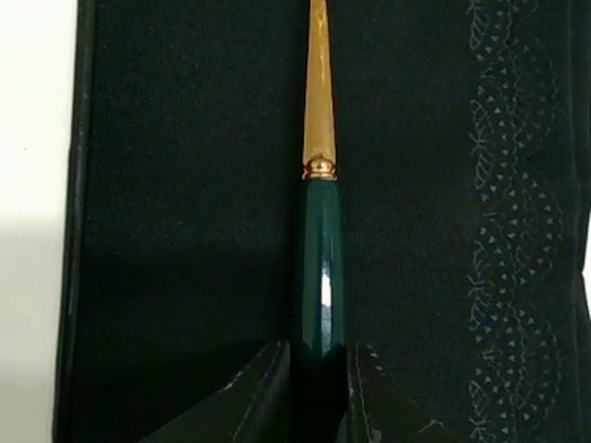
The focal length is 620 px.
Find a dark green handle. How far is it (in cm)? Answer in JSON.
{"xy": [319, 335], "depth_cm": 14.2}
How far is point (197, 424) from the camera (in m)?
0.09
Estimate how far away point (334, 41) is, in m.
0.15
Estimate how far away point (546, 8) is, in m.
0.17
